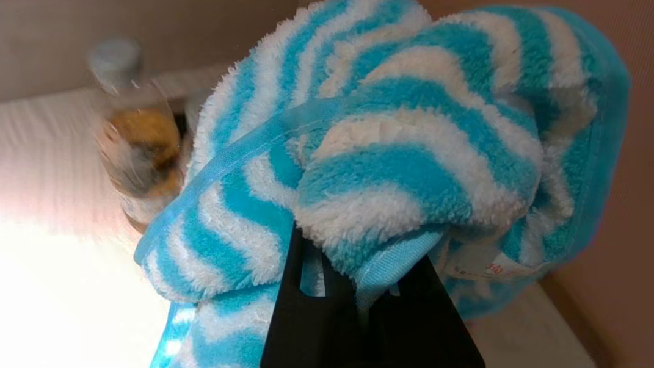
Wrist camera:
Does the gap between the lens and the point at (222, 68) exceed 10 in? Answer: yep
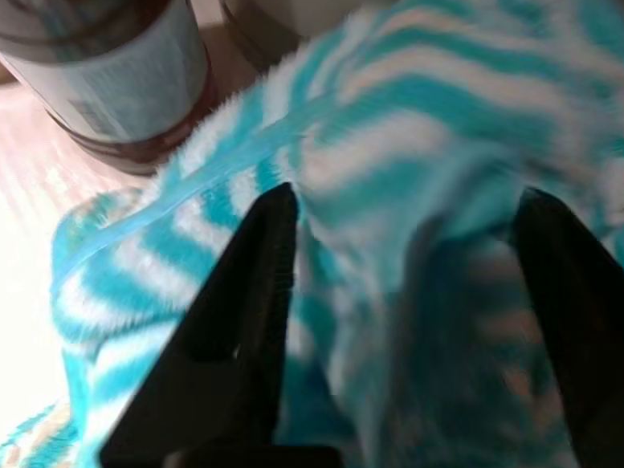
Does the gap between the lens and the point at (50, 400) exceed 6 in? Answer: yep
